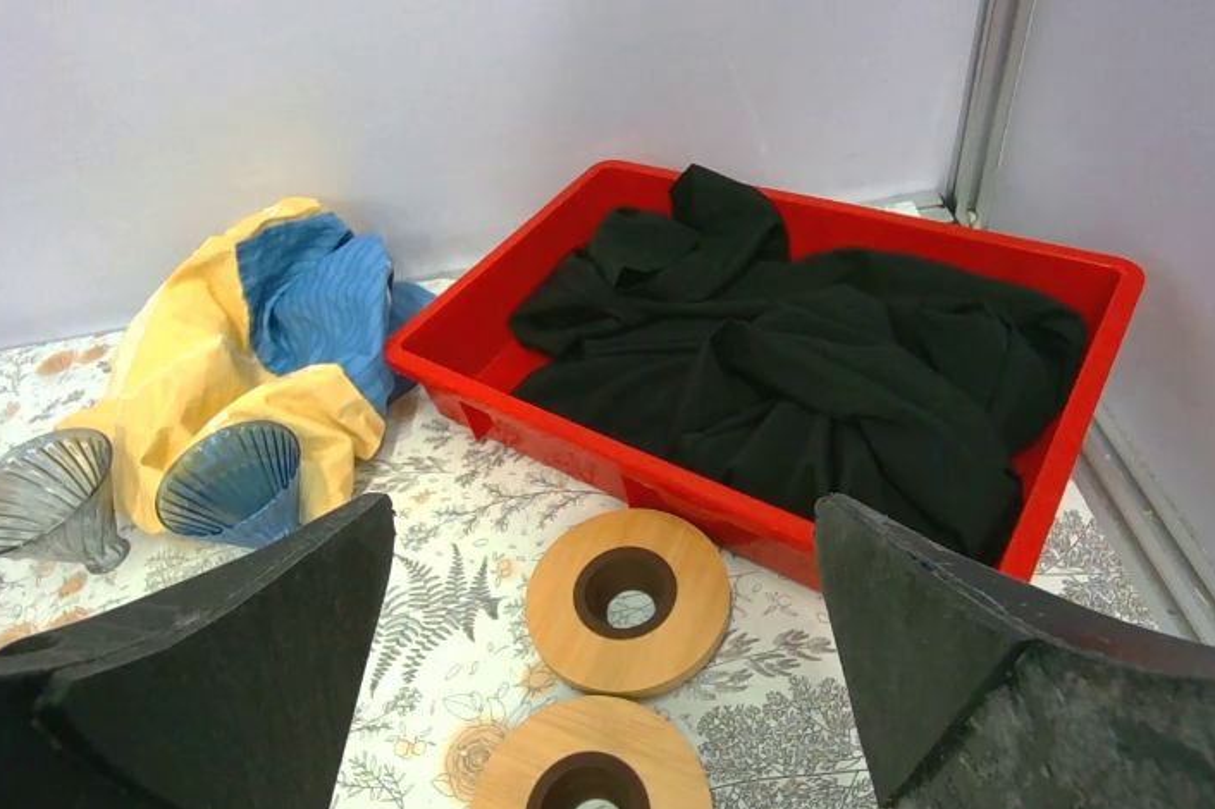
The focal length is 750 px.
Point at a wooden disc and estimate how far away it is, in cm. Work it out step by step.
Position in the image: (637, 549)
Edge pixels: (527, 603), (730, 603)
Apparent span = 730 - 527 = 203 px
Physical span ≈ 11.8 cm
Depth = focal length * physical span / apparent span = 750 * 11.8 / 203 = 43.6 cm
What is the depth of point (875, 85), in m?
0.645
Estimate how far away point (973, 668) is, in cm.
8.5
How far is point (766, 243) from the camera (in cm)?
58.3
